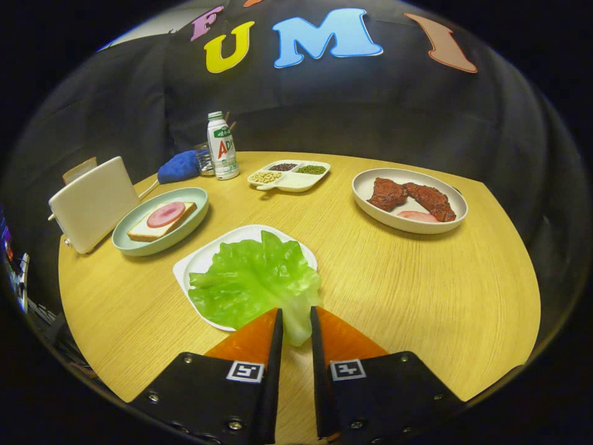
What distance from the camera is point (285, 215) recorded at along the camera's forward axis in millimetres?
331

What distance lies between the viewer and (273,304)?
147 millimetres

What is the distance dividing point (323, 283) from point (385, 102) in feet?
1.74

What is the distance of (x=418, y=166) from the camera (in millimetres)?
480

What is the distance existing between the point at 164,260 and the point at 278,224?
186 mm

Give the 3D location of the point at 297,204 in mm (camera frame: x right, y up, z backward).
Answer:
(2, 36, -360)

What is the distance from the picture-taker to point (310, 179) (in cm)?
42.5

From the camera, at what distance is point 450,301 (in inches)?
5.76

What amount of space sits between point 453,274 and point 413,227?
0.09 metres

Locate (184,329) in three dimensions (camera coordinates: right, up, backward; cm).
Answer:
(-11.3, -12.1, -15.1)

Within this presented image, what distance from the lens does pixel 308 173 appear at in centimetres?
44.5

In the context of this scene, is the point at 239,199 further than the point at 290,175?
No

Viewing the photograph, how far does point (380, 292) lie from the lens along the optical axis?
17.7 cm

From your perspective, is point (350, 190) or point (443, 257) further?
point (350, 190)

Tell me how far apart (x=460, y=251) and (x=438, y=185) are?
0.17 m

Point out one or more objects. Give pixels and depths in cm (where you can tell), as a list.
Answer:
- toaster (92,204)
- leafy greens (252,281): 16.3 cm

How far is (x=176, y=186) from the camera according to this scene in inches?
20.52

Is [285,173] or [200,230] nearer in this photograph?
[200,230]
